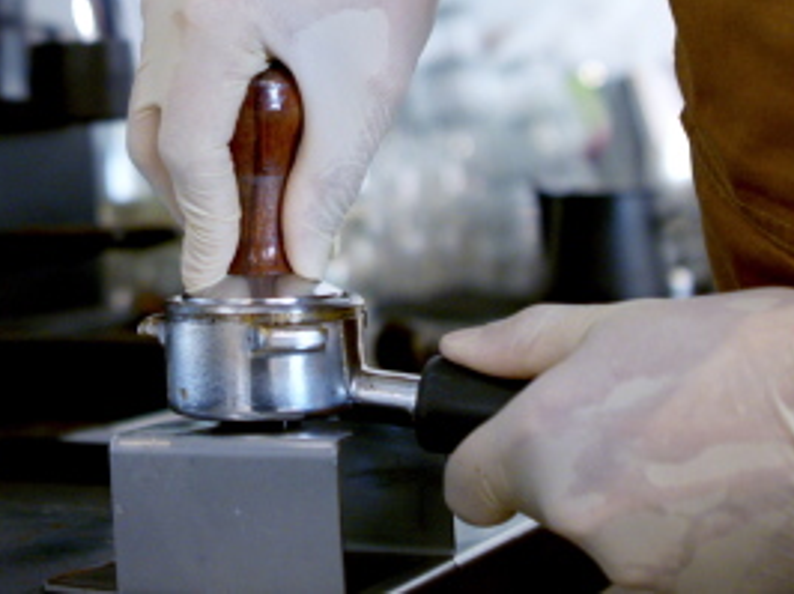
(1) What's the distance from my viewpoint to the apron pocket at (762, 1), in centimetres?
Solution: 88.7
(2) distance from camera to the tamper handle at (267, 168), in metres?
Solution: 0.882
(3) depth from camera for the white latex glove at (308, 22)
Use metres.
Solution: 0.975
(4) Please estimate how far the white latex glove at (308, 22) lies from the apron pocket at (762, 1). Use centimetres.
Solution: 17.9
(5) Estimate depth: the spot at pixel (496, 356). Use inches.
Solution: 33.4
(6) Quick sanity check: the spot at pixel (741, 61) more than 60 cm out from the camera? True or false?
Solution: True
